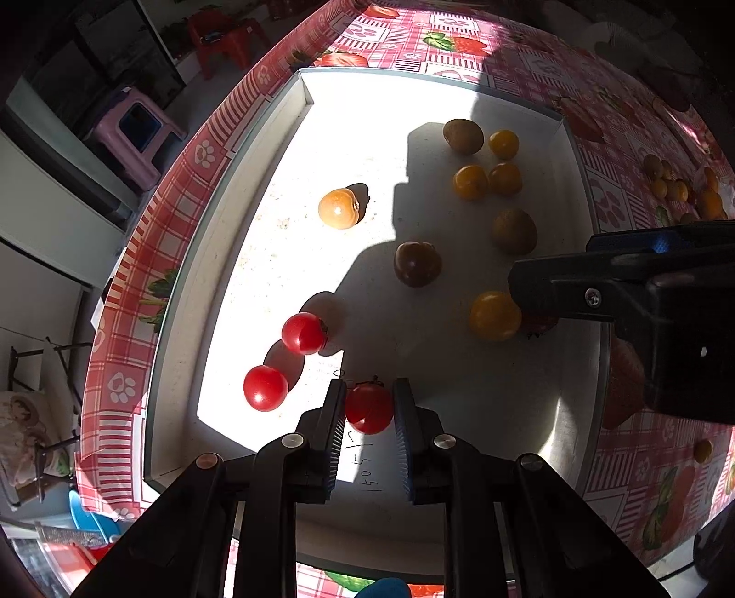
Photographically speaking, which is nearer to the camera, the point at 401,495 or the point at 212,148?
the point at 401,495

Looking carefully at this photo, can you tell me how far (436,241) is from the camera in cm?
14.6

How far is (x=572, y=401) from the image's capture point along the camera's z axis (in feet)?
0.371

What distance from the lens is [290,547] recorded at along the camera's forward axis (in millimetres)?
45

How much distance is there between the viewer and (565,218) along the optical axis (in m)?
0.145

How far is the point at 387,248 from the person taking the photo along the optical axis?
146mm

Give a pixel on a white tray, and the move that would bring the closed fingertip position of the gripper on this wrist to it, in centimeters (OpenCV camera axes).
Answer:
[293,105], offset (-5.7, -19.2, 3.6)

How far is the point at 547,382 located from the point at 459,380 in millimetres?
51

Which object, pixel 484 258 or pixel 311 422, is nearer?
pixel 311 422

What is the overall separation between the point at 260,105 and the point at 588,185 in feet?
0.778

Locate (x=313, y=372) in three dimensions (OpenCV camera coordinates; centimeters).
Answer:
(-2.7, 2.8, 13.3)

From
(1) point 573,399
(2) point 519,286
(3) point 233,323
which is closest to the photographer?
(2) point 519,286

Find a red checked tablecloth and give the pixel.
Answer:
(620, 460)

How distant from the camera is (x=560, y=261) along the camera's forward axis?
0.230 feet

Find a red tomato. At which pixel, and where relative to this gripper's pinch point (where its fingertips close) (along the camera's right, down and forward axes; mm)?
(370, 409), offset (0, 4, -20)

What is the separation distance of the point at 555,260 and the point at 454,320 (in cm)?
6.8

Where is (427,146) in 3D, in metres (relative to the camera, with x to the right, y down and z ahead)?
(0.038, -0.112, 0.164)

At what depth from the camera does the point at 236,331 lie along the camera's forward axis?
14.0cm

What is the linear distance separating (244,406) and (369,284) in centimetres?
9.0

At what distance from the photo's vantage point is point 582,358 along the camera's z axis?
0.373 feet
